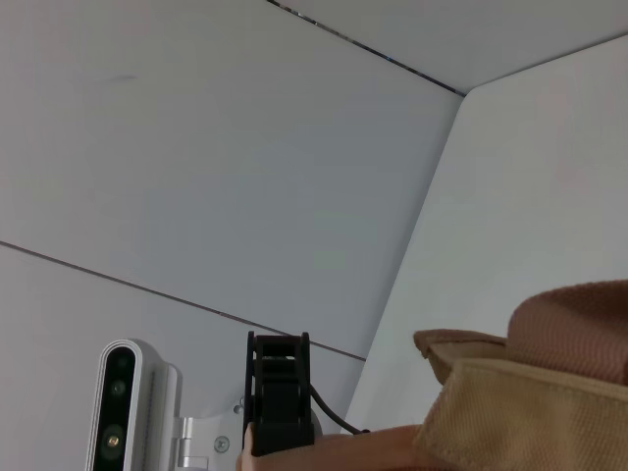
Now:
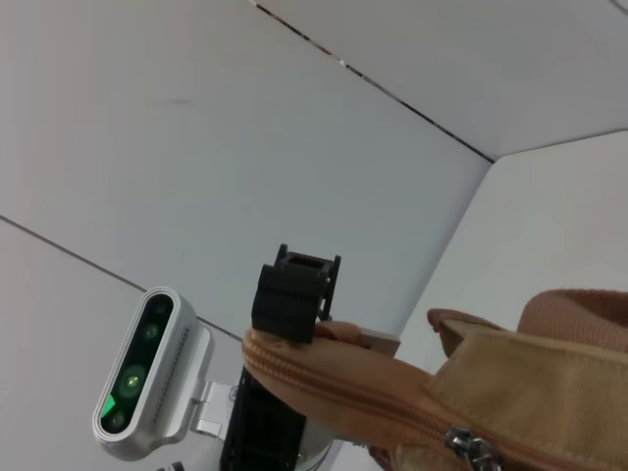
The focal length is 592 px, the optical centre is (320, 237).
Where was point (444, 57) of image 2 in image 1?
out of view
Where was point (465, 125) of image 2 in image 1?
[431, 60]
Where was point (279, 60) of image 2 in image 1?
[223, 15]
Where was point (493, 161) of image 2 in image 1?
[464, 94]
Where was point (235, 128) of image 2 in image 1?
[188, 96]
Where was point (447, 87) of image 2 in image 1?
[407, 22]
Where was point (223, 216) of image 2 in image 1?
[189, 192]
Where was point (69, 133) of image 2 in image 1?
[9, 127]
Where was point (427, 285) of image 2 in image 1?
[411, 233]
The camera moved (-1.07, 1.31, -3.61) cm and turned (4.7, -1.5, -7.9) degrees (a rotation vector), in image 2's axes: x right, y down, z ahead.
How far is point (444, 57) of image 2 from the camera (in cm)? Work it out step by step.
Match in image 1: out of view, so can't triangulate
Estimated depth ≈ 68.7 cm
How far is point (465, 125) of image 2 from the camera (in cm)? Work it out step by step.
Match in image 1: (431, 60)
Lens distortion: small
With the camera's turn undone = (431, 60) rotated by (-4.7, 1.5, 7.9) degrees = (464, 128)
Shift in y = 128 − 125 = 3 px, too small to triangulate
Estimated depth ≈ 82.0 cm
